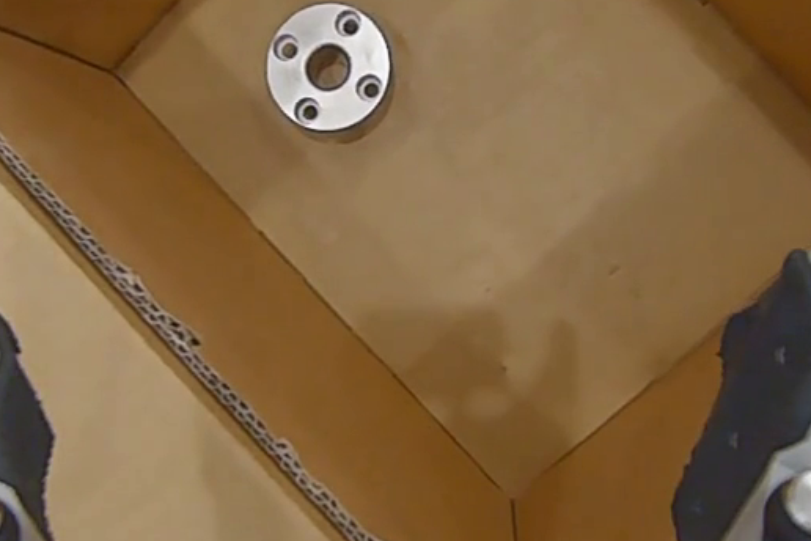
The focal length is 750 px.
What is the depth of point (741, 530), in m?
0.08
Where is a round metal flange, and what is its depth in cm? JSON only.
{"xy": [329, 66], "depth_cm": 34.4}
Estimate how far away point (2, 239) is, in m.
0.21
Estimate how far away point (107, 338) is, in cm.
21.1
